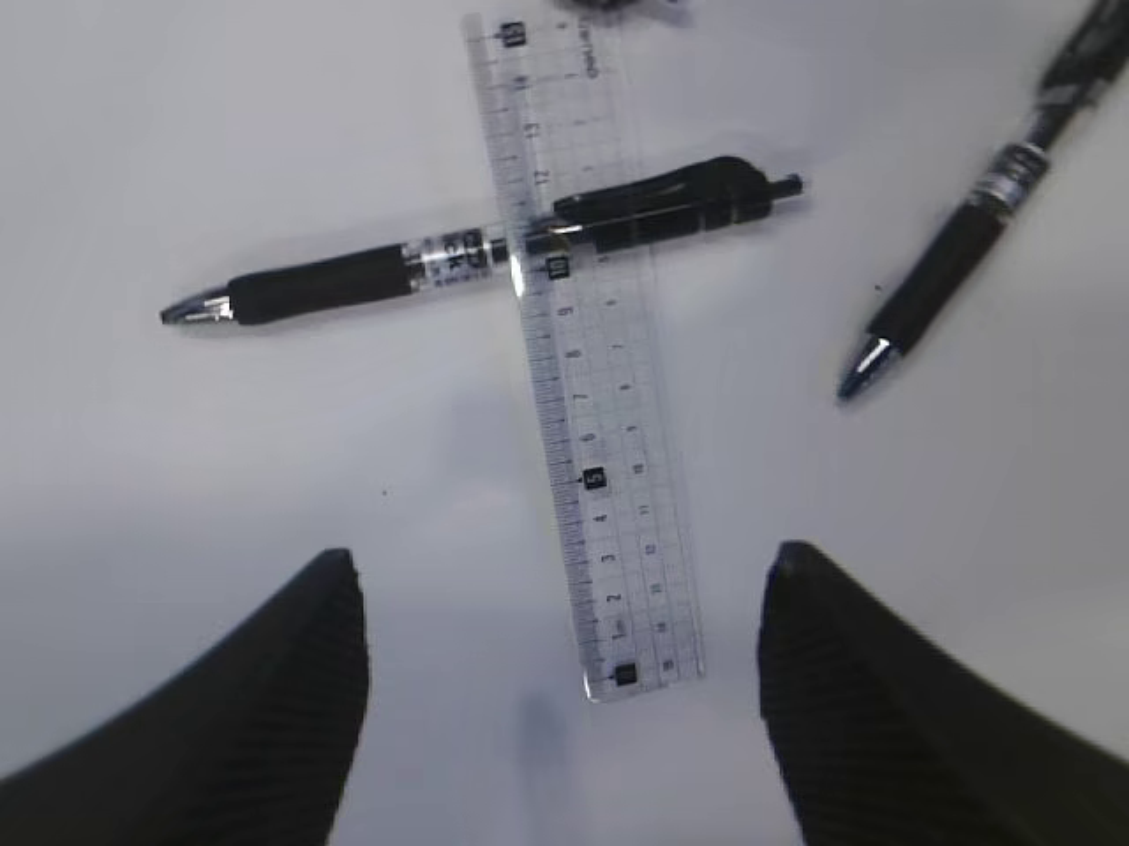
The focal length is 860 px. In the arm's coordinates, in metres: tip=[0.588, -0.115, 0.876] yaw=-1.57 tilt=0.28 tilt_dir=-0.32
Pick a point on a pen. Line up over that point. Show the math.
Pen: pixel (1091, 60)
Spot straight below the gripper: (519, 438)
Gap right in the picture ≈ 0.138 m
Gap up in the picture ≈ 0.089 m
Picture right, in the arm's axes = (cos(yaw), sin(yaw)) = (cos(-1.57), sin(-1.57)) = (0.001, -1.000)
Picture up, in the arm's axes = (-sin(yaw), cos(yaw)) = (1.000, 0.001)
Move = gap right · picture right + gap up · picture up = 0.138 · (0.001, -1.000) + 0.089 · (1.000, 0.001) = (0.089, -0.138) m
New position = tip + move = (0.588, -0.115) + (0.089, -0.138) = (0.677, -0.253) m
Length of the move = √(0.089² + (-0.138)²) = 0.164 m
Lined up to begin with (within 0.02 m)? 0.164 ≥ 0.02, so no
